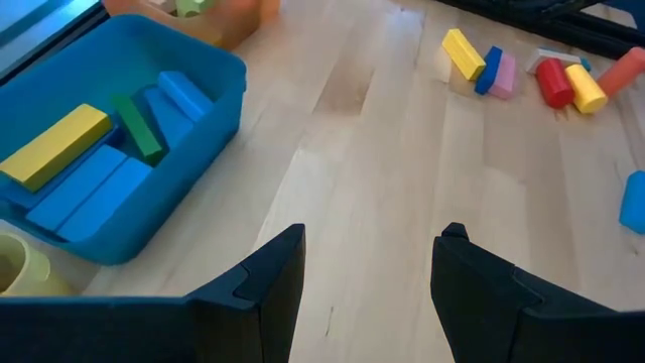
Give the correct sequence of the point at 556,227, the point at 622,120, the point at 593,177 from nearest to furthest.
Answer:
1. the point at 556,227
2. the point at 593,177
3. the point at 622,120

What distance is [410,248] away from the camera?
0.913 feet

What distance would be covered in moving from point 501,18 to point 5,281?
63.6 centimetres

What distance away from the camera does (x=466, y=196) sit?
0.317m

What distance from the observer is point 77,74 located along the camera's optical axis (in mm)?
256

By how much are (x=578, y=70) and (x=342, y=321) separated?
1.434 feet

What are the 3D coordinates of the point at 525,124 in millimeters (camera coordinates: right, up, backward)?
(238, 72, -386)

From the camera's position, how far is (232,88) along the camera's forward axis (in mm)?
254

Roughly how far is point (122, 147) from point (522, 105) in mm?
443

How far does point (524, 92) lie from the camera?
1.373 ft

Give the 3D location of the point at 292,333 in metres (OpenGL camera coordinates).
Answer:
(-0.009, -0.040, -0.088)

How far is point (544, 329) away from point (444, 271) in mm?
35

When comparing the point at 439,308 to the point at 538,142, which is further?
the point at 538,142

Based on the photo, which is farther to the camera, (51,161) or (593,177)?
(593,177)

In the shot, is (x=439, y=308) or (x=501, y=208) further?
(x=501, y=208)

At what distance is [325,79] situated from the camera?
372 mm

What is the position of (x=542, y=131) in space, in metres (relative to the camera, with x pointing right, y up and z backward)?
(0.258, 0.063, -0.384)

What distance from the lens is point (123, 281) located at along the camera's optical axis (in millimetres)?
229

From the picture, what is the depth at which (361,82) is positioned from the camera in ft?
1.241

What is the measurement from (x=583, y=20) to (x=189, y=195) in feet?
2.063

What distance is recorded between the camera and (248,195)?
281 mm

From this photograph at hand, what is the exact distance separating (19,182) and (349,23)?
38.7 centimetres

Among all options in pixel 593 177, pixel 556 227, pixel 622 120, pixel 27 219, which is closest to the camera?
pixel 27 219
